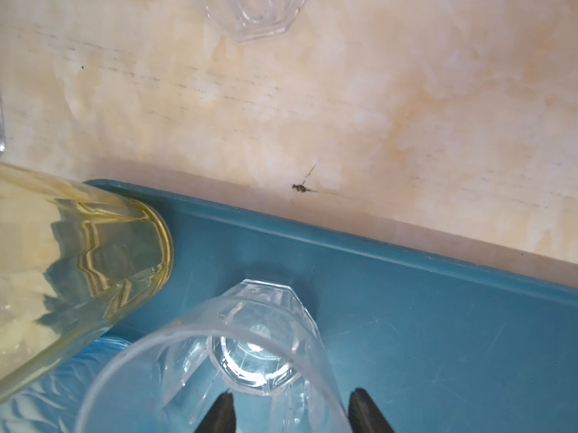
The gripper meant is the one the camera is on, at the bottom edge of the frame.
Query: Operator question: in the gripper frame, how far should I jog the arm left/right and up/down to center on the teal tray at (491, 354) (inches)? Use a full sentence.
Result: In the end effector's frame, pointing the fingers straight at the teal tray at (491, 354) calls for a shift of 4.5 inches right and 1.5 inches down.
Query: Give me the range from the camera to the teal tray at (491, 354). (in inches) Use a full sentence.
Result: The camera is separated from the teal tray at (491, 354) by 6.5 inches.
